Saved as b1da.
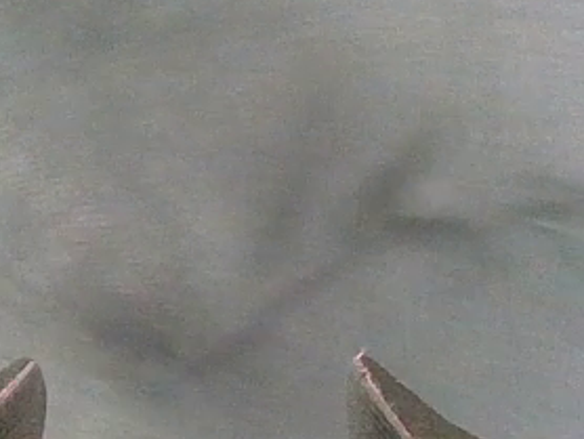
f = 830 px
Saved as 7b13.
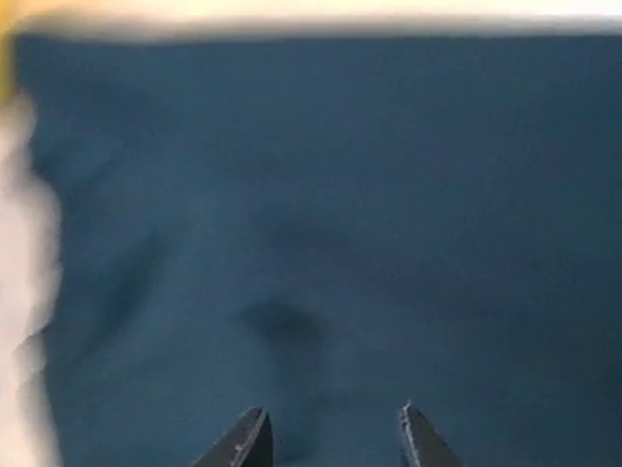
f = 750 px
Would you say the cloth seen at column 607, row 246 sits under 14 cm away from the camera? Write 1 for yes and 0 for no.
0
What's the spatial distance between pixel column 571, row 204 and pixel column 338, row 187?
About 9.0 cm
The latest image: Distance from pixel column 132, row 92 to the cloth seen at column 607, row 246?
About 24.5 cm
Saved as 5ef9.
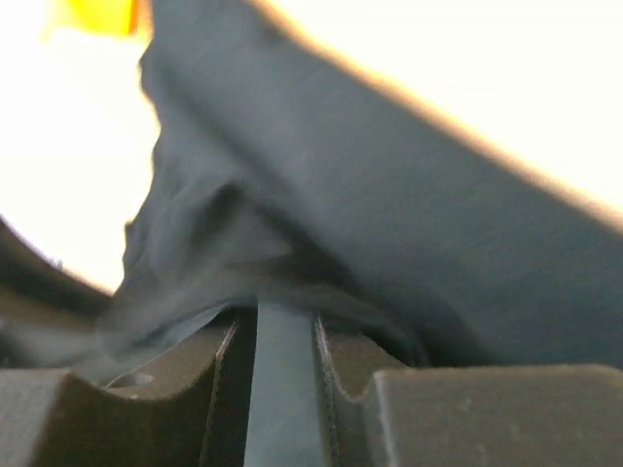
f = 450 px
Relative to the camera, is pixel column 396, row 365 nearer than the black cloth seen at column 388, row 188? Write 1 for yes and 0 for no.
1
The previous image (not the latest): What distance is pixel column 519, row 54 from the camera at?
About 21.2 cm
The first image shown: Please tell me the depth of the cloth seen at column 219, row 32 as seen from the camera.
About 17.3 cm
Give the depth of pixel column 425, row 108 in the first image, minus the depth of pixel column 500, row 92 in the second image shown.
-4.2 cm
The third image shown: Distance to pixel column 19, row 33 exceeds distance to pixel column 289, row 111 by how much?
About 28.9 cm
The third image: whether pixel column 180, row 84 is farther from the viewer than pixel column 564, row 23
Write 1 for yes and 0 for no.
1
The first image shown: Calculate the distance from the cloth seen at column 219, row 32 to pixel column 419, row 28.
About 4.1 cm
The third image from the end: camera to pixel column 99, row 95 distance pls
About 17.6 cm
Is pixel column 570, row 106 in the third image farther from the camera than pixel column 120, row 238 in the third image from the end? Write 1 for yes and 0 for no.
0
